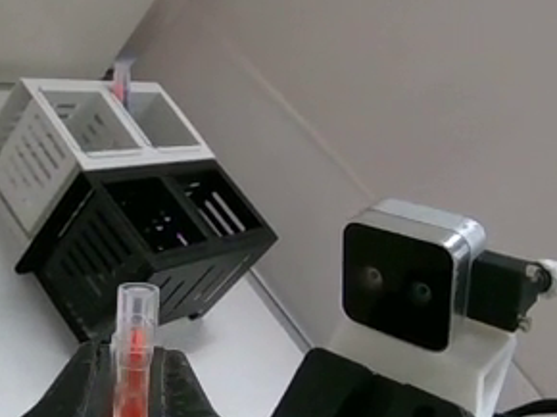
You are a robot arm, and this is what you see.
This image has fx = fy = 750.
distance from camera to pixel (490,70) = 81cm
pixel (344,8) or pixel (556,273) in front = pixel (556,273)
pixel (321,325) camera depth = 93cm
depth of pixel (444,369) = 25cm
